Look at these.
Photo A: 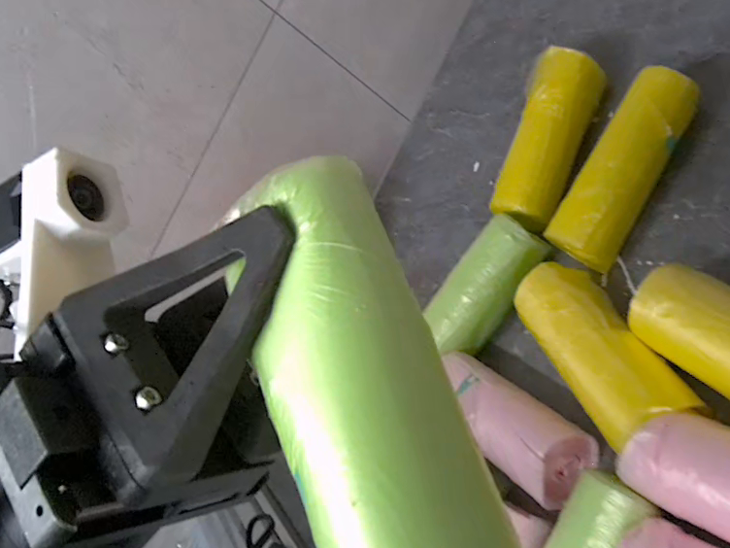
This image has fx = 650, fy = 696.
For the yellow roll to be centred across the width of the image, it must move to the left.
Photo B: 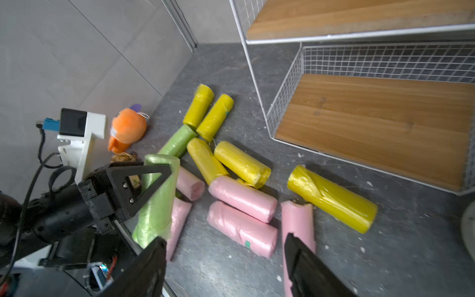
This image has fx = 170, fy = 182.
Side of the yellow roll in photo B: right.
